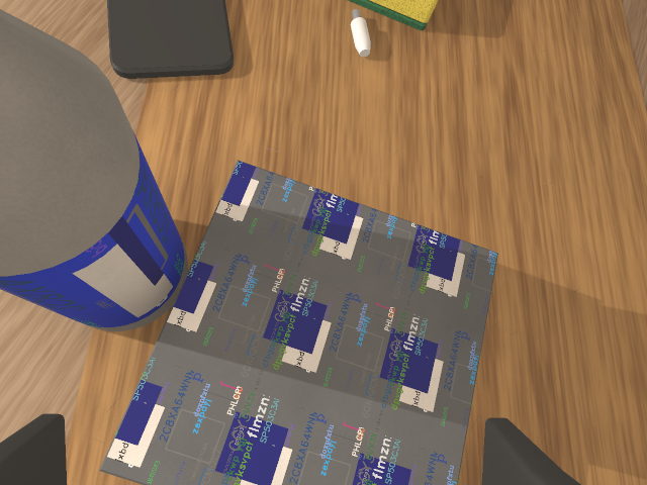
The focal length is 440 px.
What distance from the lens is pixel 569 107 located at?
0.321 metres

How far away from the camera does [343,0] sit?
32.1 cm

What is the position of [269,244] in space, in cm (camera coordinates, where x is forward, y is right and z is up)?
(21.0, -2.6, -0.1)

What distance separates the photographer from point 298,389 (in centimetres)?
19.1

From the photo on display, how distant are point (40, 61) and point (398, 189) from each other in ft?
0.691

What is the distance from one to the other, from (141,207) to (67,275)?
2.9cm

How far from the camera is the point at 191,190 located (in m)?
0.256

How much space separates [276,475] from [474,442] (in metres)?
0.114

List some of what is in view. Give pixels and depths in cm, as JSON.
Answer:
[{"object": "box", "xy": [310, 349], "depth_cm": 19.8}, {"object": "plug", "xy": [360, 33], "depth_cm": 29.9}, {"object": "bottle", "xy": [78, 191], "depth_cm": 10.7}]

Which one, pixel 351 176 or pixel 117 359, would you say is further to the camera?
pixel 351 176

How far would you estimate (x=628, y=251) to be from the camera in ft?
0.948

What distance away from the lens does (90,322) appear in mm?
197

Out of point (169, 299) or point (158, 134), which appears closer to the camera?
point (169, 299)

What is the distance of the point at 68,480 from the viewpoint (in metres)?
0.202

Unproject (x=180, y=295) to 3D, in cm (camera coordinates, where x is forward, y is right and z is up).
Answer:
(19.6, -6.4, -2.4)

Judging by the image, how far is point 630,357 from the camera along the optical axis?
26.5 centimetres

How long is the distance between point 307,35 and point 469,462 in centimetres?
28.2

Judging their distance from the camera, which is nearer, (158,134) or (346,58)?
(158,134)
